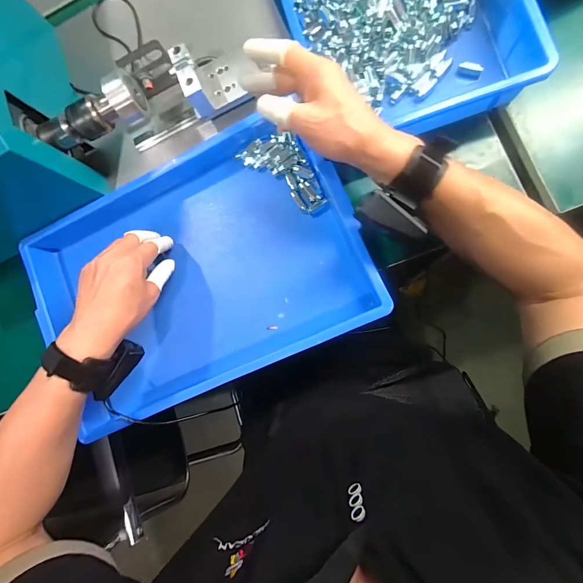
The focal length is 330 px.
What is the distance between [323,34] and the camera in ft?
1.322

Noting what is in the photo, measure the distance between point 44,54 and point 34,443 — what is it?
1.848 feet

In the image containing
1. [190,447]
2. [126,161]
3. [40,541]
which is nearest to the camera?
[40,541]

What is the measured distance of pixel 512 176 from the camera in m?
0.383

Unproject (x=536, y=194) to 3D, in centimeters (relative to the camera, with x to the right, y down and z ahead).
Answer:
(29.3, -11.7, 38.9)

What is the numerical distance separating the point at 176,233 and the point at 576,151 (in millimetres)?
504

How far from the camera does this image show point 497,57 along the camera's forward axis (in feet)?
1.260

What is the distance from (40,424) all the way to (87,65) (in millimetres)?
486

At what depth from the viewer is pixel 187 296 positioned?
17.51 inches

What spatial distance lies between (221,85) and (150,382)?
394 millimetres

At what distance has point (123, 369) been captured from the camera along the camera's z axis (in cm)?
38.2

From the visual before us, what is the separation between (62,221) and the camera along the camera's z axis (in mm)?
437

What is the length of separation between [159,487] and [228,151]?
0.743 m

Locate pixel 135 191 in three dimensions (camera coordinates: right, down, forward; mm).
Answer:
(-215, -137, 444)

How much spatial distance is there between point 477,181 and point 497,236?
55 millimetres

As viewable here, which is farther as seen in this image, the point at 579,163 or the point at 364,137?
the point at 579,163

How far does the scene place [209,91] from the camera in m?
0.393

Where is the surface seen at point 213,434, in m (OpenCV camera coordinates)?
(-0.216, 0.394, 0.897)

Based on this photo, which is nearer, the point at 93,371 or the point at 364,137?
the point at 364,137

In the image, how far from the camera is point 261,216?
1.437ft

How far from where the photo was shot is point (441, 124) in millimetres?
395

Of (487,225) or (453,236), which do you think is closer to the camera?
(487,225)

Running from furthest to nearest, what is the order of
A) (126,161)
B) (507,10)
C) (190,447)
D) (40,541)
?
(190,447) → (126,161) → (507,10) → (40,541)
